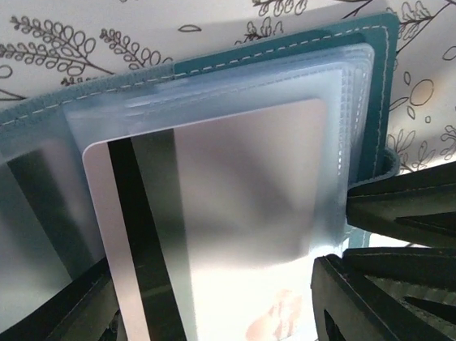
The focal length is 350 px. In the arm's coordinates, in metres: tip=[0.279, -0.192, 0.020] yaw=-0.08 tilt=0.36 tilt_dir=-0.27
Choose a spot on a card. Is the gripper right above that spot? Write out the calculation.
Card: pixel (202, 186)
Going straight down, the gripper lands at: (224, 272)
Gap right in the picture ≈ -0.005 m
Gap up in the picture ≈ 0.031 m
Picture right, in the arm's axes = (cos(yaw), sin(yaw)) = (cos(-0.08), sin(-0.08)) = (0.997, -0.080)
Picture up, in the arm's axes = (-sin(yaw), cos(yaw)) = (0.080, 0.997)
Move = gap right × picture right + gap up × picture up = -0.005 × (0.997, -0.080) + 0.031 × (0.080, 0.997) = (-0.003, 0.031) m
New position = tip + move = (0.279, -0.192) + (-0.003, 0.031) = (0.276, -0.161) m
Length of the move = √((-0.003)² + 0.031²) = 0.031 m
Lined up (within 0.02 m)? 0.031 ≥ 0.02, so no
